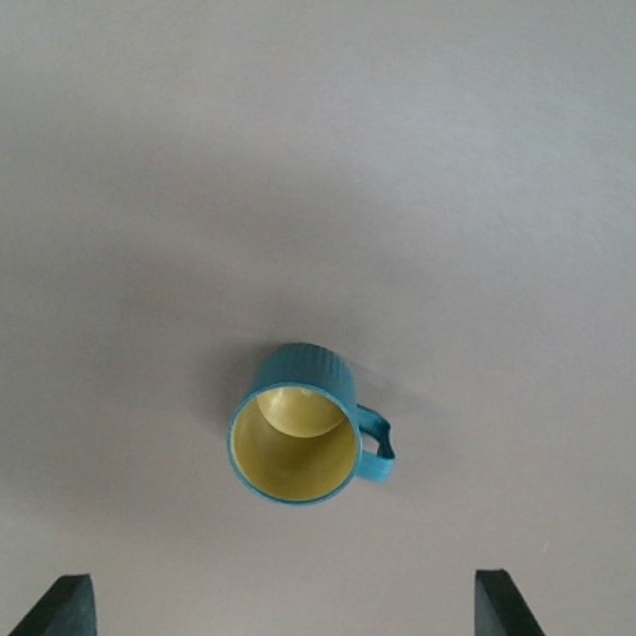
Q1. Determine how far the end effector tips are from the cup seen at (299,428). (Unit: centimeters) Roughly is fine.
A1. I estimate 31 cm.

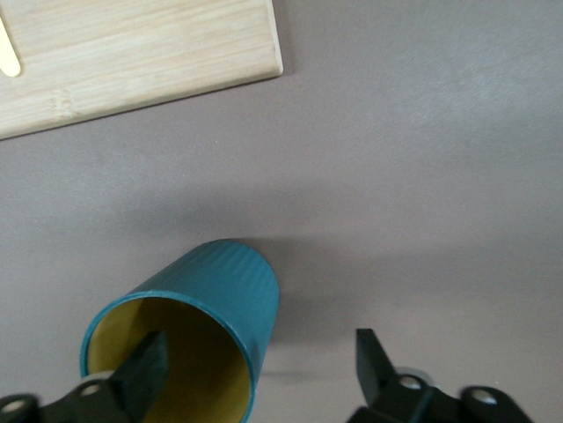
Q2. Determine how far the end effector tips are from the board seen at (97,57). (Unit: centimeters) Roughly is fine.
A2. I estimate 18 cm.

